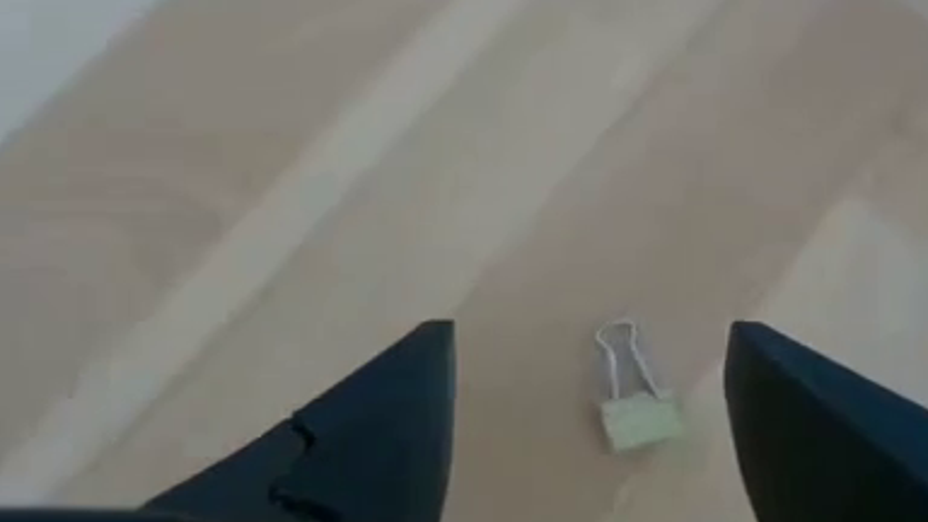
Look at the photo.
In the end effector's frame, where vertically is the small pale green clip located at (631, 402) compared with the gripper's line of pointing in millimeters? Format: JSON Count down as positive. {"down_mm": 32}
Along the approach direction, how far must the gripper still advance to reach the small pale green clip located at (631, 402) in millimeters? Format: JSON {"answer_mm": 39}
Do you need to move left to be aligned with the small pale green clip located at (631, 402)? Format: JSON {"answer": false}
